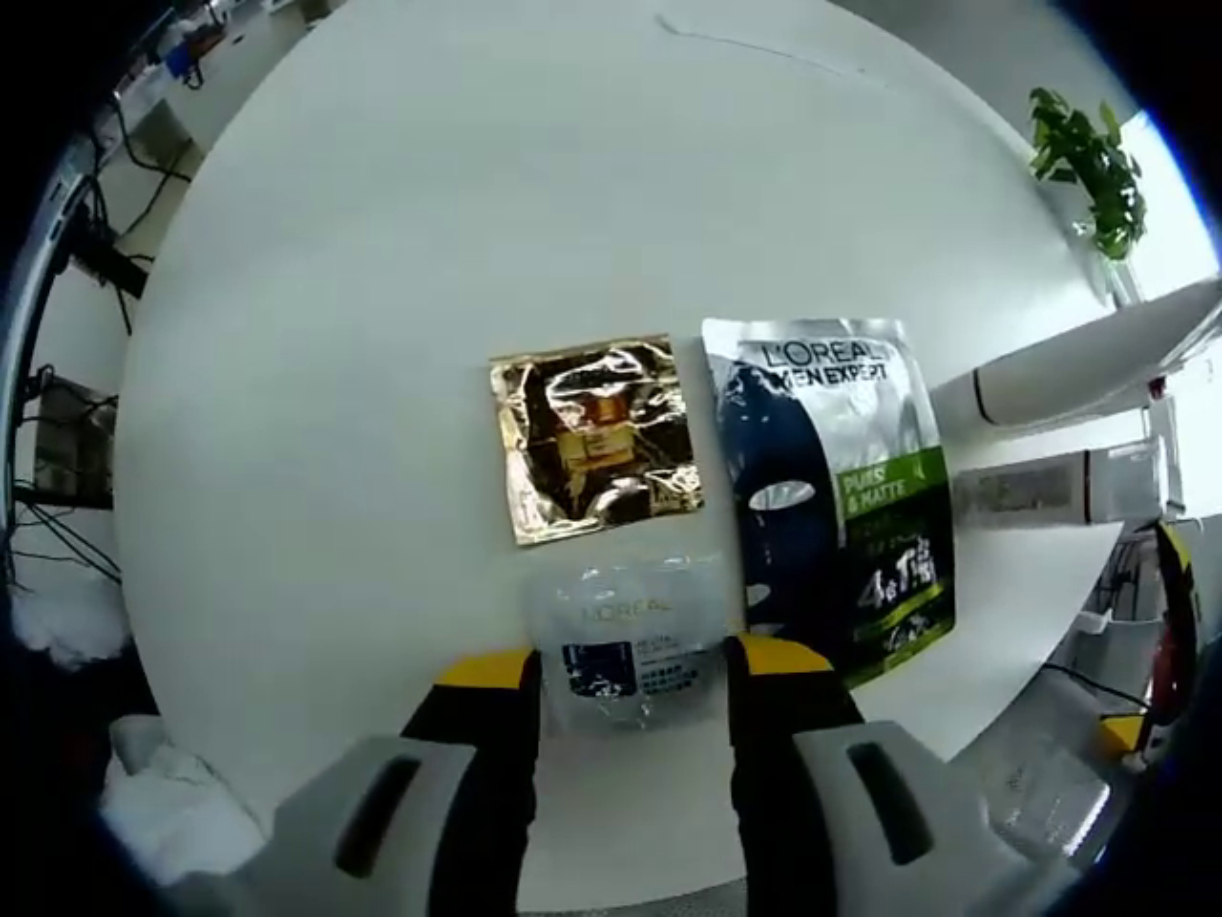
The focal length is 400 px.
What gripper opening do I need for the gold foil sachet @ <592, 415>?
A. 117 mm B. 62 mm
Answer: B
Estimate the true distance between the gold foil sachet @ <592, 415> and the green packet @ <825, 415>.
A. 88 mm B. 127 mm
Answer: A
